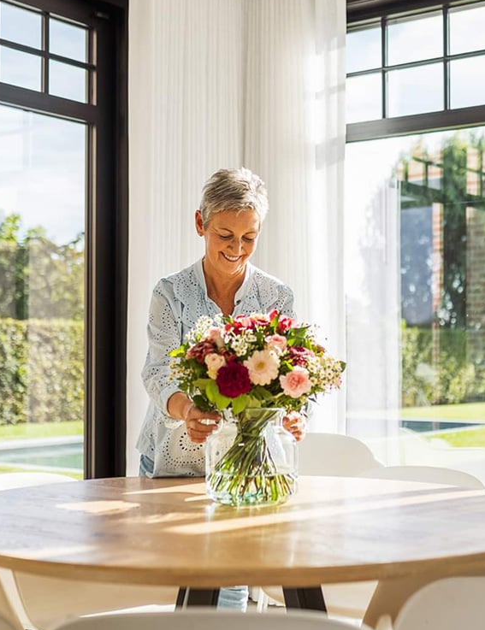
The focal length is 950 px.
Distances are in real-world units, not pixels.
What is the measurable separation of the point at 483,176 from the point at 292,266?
94cm

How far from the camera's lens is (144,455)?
271 cm

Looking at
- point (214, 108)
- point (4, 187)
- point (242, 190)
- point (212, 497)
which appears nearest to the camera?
point (212, 497)

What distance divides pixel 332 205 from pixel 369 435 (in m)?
1.05

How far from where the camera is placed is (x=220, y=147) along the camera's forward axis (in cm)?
448

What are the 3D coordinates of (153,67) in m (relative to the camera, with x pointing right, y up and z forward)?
(-0.38, 1.07, 4.11)

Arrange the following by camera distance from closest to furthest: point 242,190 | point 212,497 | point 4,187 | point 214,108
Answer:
1. point 212,497
2. point 242,190
3. point 4,187
4. point 214,108

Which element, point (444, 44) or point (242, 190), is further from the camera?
point (444, 44)

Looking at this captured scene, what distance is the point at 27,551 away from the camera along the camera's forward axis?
166 cm

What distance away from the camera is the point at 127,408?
4082 mm

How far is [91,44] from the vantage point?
4.21 meters

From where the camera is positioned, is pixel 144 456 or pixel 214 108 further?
pixel 214 108

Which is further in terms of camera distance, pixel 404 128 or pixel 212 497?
pixel 404 128

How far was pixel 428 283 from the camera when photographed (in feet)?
13.8

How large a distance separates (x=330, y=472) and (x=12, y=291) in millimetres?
1475

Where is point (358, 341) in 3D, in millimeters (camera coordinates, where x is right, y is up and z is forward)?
(535, -122, 4386)

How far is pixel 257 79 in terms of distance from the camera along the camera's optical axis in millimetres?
4588

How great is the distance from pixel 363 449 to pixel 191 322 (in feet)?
2.82

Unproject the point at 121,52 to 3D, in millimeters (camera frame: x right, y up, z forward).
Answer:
(-543, 1182, 4284)

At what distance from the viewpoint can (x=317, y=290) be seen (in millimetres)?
4341

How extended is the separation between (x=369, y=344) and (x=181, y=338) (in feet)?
6.13

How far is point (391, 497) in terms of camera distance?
226 centimetres

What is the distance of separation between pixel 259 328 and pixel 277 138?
99.6 inches
